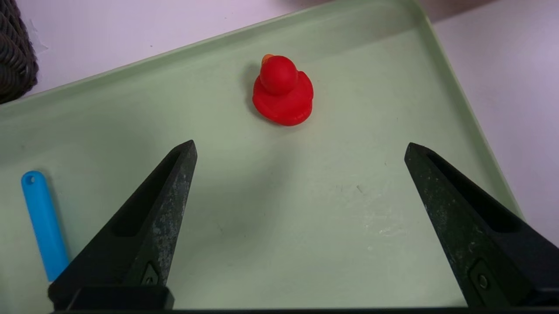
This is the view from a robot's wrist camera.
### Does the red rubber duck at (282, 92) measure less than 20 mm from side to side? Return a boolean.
false

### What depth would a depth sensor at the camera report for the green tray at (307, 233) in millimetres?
217

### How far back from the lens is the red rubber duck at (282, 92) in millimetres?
202

